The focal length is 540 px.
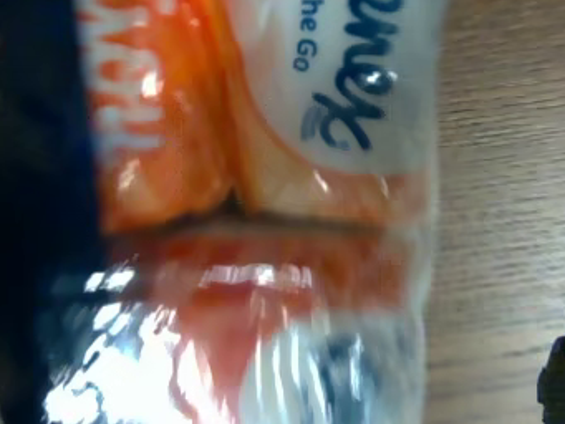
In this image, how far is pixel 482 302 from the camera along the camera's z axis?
0.14 meters

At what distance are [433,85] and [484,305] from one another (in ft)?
0.20

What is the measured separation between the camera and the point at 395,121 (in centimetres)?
5.8

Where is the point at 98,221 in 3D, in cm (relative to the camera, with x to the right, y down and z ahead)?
(-2.2, 0.1, 6.4)

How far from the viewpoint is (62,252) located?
0.07 m

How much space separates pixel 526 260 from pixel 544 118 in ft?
0.12

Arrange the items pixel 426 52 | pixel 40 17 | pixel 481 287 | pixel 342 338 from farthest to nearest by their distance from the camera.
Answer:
pixel 481 287 → pixel 426 52 → pixel 342 338 → pixel 40 17

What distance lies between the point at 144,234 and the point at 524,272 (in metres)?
0.11

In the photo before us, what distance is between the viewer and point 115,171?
60 millimetres

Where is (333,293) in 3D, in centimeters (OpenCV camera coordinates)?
(0.7, 1.0, 6.9)

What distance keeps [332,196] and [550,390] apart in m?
0.06

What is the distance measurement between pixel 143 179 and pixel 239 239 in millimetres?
14

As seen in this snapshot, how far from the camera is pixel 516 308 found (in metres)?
0.14

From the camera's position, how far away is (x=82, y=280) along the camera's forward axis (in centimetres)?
6.8

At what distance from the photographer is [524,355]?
0.15 meters

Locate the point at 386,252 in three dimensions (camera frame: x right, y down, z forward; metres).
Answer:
(0.013, 0.005, 0.069)

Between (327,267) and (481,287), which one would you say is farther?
(481,287)

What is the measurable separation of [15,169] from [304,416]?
0.05 m

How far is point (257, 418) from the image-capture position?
7.6 centimetres

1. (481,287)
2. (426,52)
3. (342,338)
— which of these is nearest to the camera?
(342,338)

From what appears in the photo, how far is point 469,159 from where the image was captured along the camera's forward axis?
4.87 inches

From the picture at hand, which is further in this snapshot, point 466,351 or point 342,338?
point 466,351

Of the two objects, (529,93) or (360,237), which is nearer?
(360,237)
